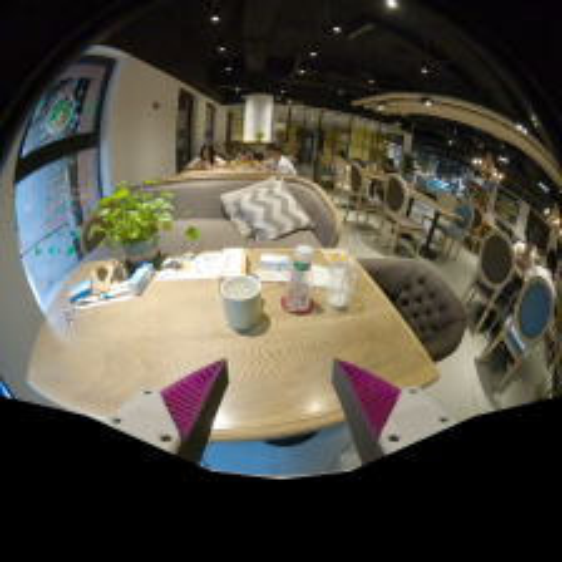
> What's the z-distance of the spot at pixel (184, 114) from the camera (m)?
2.917 m.
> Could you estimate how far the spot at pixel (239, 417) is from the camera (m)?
0.316 m.
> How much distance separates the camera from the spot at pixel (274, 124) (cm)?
492.6 cm.
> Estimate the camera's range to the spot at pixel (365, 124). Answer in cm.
497.2 cm.
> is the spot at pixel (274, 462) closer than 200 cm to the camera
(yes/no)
Yes.
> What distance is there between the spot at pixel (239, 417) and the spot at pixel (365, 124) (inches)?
285.9 in.
